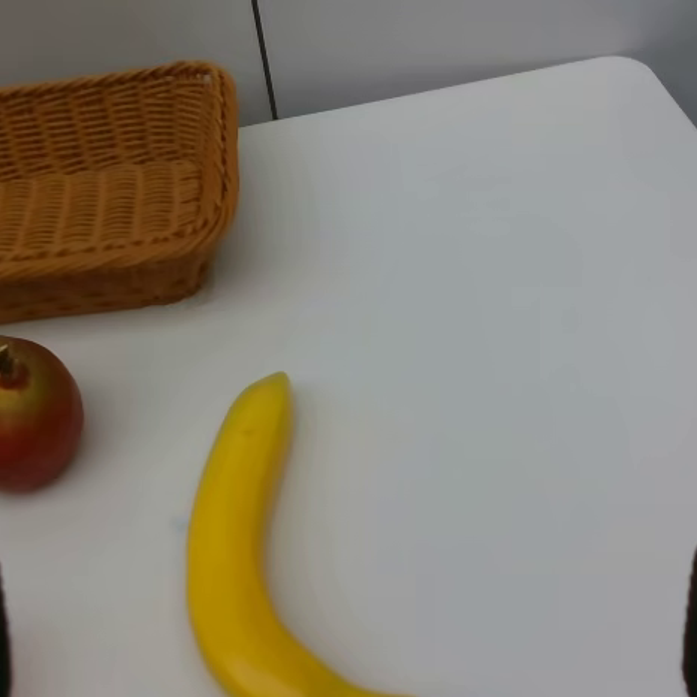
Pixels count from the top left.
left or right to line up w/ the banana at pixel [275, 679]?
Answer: left
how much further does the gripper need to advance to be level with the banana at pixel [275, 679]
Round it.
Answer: 18 cm
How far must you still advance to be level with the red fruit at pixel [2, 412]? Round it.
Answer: 27 cm
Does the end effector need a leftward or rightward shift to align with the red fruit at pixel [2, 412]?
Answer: left
